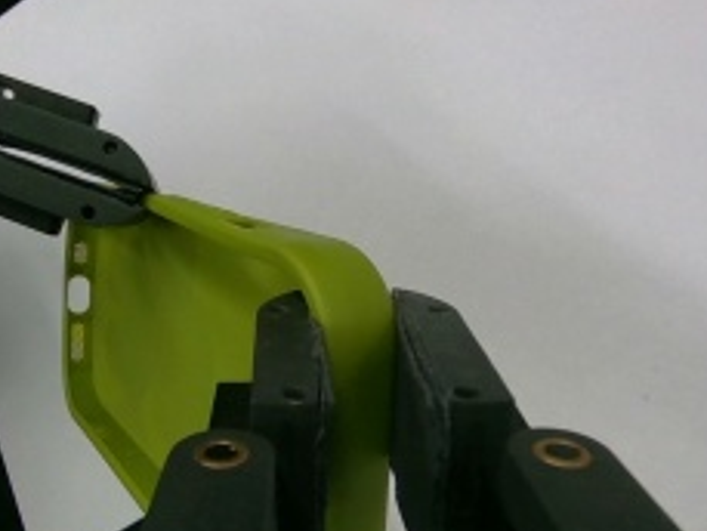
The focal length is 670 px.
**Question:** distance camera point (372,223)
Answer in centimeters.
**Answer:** approximately 26.6 cm

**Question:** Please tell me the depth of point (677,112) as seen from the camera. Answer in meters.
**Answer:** approximately 0.251 m

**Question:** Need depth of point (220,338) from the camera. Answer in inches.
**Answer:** approximately 5.8 in

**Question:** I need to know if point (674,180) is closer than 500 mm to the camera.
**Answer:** yep

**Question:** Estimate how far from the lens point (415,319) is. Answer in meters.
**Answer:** approximately 0.095 m

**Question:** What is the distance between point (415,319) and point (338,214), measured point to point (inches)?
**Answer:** approximately 7.1 in

